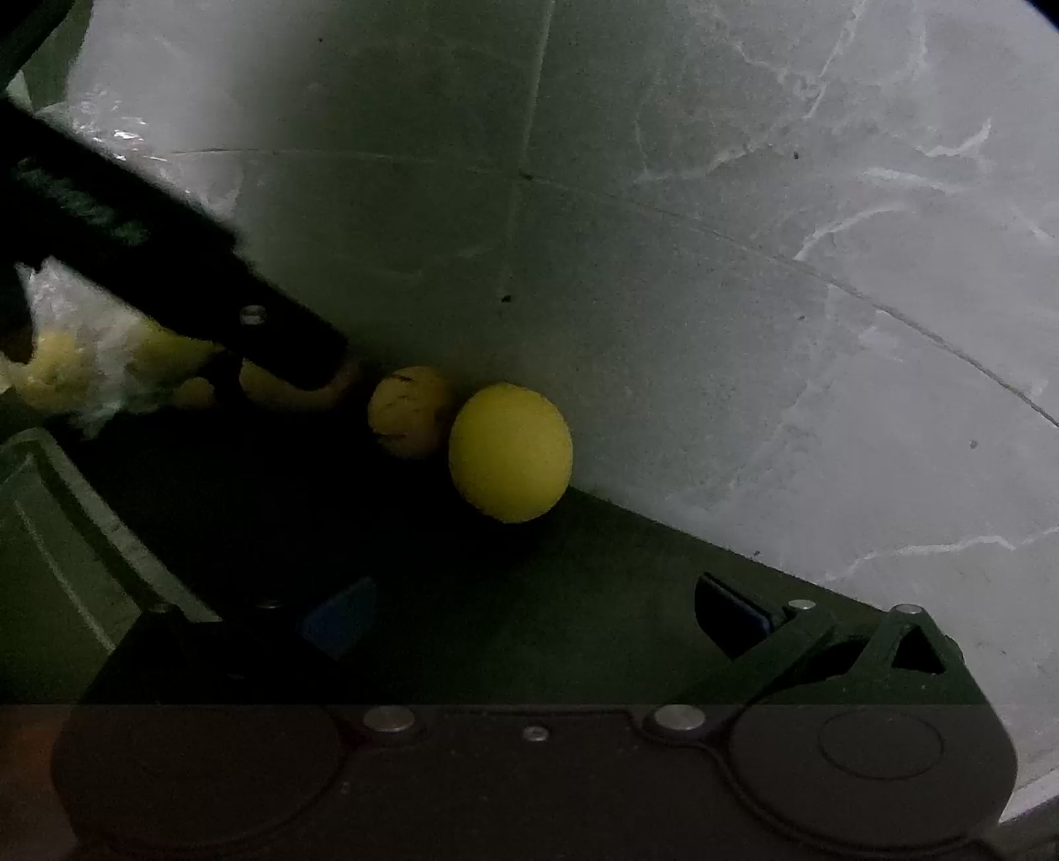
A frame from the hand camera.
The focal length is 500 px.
Query: The spot occupied by the small speckled tan fruit located at (414, 405) is where the yellow-green fruit located at (509, 444) needs to end up; what move in the camera's left/right, up/down and forward/back directions gets it there? In centimeters, please. Use signs: + is left and down and forward.
Result: 4.6, -1.8, 2.3
Query: Is the yellow-green fruit located at (509, 444) thinner than 3 centimetres in width? Write 1 for yes and 0 for no.
Result: 0
